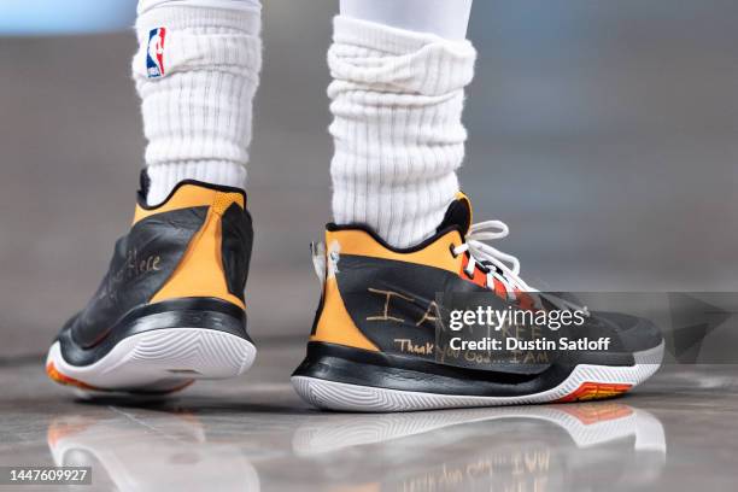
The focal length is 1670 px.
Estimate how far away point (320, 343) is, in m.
1.385
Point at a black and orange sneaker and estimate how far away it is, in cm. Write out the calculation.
Location: (411, 312)
Edges: (317, 309), (661, 356)
Apparent span = √((661 − 317)² + (356 − 309)²) = 347 px
Real span ≈ 28.8 cm
Distance from the camera = focal length × real span / apparent span = 1670 × 28.8 / 347 = 138.6 cm
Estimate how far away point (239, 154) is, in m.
1.476
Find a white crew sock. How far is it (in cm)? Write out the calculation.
Location: (396, 127)
Edges: (396, 28), (396, 245)
Apparent span = 245 − 28 = 217 px
Real span ≈ 17.8 cm
Distance from the camera = focal length × real span / apparent span = 1670 × 17.8 / 217 = 137.0 cm
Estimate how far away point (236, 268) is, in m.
1.420
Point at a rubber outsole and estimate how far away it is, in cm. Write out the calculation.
Location: (419, 400)
Edges: (306, 400), (657, 368)
Apparent span = √((657 − 306)² + (400 − 368)²) = 352 px
Real span ≈ 29.2 cm
Distance from the camera = focal length × real span / apparent span = 1670 × 29.2 / 352 = 138.5 cm
